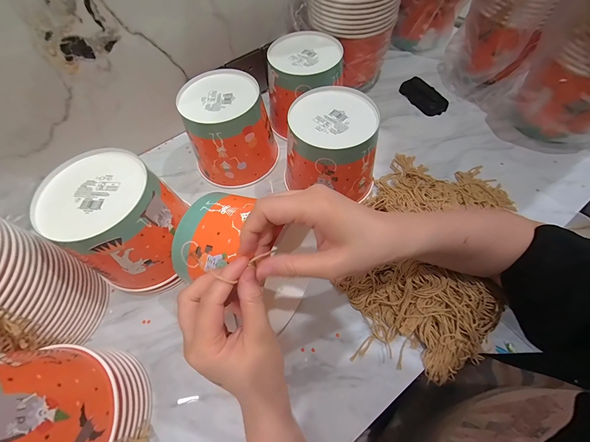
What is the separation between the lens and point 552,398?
0.780 ft

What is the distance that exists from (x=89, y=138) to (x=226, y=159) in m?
0.25

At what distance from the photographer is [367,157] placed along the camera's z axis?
385mm

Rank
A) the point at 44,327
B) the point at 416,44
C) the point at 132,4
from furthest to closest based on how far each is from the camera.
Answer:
the point at 416,44, the point at 132,4, the point at 44,327

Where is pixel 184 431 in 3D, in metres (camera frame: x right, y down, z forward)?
(-0.133, 0.255, 0.326)

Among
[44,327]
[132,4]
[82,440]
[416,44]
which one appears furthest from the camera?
[416,44]

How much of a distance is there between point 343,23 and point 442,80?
283mm

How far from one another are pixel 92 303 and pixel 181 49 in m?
0.43

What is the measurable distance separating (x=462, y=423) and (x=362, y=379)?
0.11 m

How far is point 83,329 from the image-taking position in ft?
1.21

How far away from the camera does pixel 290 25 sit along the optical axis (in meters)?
0.50

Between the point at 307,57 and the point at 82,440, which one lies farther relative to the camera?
the point at 307,57

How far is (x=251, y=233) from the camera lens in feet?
0.71

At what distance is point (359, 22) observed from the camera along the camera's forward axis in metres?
0.47

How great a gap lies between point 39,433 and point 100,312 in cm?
20.5

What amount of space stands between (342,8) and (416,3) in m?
0.24

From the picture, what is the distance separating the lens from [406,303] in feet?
1.17

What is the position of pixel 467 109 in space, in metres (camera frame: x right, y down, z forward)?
(0.361, -0.233, 0.565)

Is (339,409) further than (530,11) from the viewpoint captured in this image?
No

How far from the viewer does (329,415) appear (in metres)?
0.33

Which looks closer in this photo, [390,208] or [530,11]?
[390,208]

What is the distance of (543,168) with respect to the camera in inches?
19.13

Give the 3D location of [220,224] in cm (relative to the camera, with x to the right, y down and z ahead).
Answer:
(-8.3, 0.3, 30.1)
